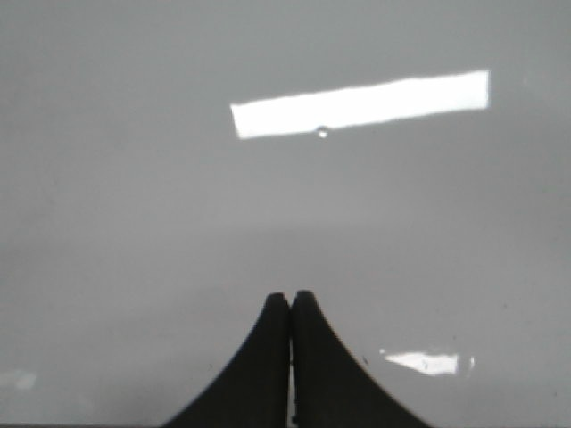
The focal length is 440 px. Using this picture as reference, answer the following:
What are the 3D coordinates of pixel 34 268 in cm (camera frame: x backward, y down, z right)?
(-21.5, 3.1, -12.4)

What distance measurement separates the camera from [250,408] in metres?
0.066

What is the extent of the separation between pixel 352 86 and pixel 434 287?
102 mm

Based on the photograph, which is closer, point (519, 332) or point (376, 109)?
point (519, 332)

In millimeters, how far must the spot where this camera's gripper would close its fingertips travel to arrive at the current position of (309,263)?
82

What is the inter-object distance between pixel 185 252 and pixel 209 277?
0.017m

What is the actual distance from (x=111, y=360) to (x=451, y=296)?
0.155 metres

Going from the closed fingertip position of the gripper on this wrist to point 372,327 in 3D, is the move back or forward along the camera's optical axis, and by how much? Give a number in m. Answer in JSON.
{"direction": "forward", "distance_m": 0.072}

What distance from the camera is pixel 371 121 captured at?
21.1 cm

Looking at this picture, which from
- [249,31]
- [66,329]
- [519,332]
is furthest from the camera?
[249,31]

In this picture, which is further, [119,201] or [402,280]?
[119,201]

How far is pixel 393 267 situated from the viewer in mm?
194

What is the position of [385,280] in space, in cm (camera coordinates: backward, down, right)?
(-19.3, 3.3, 4.3)

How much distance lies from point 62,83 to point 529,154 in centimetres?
23.7

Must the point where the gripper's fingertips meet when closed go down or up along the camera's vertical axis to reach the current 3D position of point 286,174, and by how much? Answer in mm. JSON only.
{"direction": "up", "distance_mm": 47}

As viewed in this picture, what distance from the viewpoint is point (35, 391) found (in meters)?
0.201

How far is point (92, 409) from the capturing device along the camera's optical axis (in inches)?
7.71

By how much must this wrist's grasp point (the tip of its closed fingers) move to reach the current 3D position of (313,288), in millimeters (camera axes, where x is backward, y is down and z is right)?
(-79, 6, 10)

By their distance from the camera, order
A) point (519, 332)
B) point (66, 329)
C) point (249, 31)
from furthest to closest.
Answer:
point (249, 31) → point (66, 329) → point (519, 332)

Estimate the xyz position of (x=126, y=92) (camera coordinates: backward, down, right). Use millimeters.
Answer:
(-232, -59, -86)

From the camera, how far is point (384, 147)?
207mm

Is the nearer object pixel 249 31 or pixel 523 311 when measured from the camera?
pixel 523 311

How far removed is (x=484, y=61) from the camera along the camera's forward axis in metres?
0.210

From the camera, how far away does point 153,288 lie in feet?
0.674

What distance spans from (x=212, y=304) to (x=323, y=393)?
138 mm

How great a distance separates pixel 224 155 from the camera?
0.711 feet

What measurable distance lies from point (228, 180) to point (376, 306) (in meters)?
0.091
